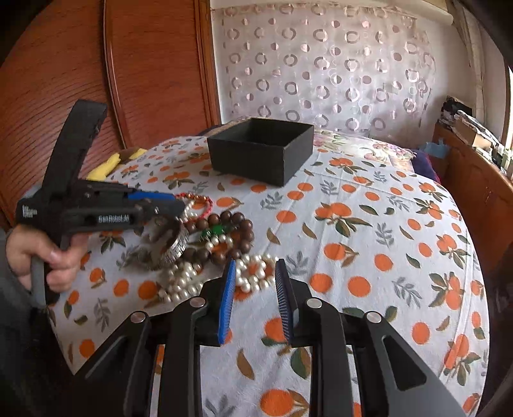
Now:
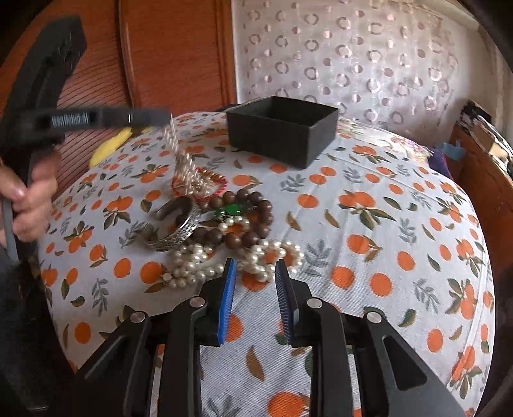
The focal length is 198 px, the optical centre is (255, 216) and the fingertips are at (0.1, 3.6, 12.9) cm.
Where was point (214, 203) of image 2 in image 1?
[200, 225]
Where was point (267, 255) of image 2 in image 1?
[249, 268]
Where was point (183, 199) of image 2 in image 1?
[172, 223]
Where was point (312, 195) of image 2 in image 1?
[290, 211]
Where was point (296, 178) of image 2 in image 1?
[275, 196]
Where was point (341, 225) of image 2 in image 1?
[318, 235]
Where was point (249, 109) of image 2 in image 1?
[229, 133]
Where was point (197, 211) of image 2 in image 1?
[185, 233]
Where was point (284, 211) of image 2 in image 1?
[264, 228]
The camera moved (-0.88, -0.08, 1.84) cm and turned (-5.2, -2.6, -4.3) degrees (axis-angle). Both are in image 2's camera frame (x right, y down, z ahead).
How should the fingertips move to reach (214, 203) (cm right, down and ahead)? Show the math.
Match in image 1: (200, 225)
Lens distortion: small
Without the rotation = (200, 225) rotated by (5.2, 2.6, 4.3) degrees = (210, 203)
Shift in x = 210 - 214 = -4 px, too small to triangulate
Depth by eye ≈ 18.5 cm
Right of the camera = (x - centre x) · depth / focal length = (214 - 255) · 18.5 / 198 = -3.8 cm
Down from the camera = (y - centre y) · depth / focal length = (203 - 216) · 18.5 / 198 = -1.2 cm
Offset = (right, down, depth) - fingertips = (-3.8, -1.2, 18.5) - (0.1, 3.6, 12.9) = (-3.9, -4.8, 5.6) cm
Between the fingers? no
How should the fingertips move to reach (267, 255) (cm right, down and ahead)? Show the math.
Match in image 1: (249, 268)
Lens distortion: small
Without the rotation = (249, 268) rotated by (5.2, 2.6, 4.3) degrees = (255, 249)
Shift in x = 255 - 267 = -12 px
Pixels from centre = 255 - 255 = 0 px
Depth = (focal length · move right - pixels from centre · move ahead) / shift = (198 · (-0.88) - 0 · 1.84) / (-12) = (-174.24 - 0) / (-12) = -174.24 / (-12) = 14.5 cm
Right of the camera = (x - centre x) · depth / focal length = (267 - 255) · 14.5 / 198 = 0.9 cm
Down from the camera = (y - centre y) · depth / focal length = (255 - 216) · 14.5 / 198 = 2.9 cm
Offset = (right, down, depth) - fingertips = (0.9, 2.9, 14.5) - (0.1, 3.6, 12.9) = (0.8, -0.7, 1.6) cm
Between the fingers? no
